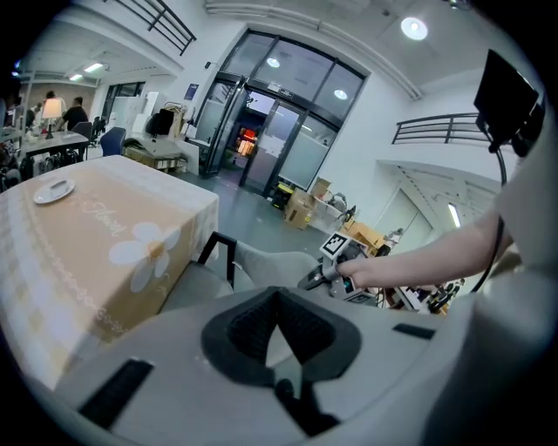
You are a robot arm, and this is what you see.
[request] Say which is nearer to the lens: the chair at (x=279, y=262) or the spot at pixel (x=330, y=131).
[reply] The chair at (x=279, y=262)
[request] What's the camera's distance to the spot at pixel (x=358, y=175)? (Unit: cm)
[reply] 296.2cm
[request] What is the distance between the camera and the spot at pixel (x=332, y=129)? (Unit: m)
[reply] 2.784m
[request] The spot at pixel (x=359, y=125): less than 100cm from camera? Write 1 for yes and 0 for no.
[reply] 0
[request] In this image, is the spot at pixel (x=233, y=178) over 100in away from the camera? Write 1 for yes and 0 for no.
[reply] 1
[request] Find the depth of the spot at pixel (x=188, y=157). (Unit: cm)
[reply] 247.5cm
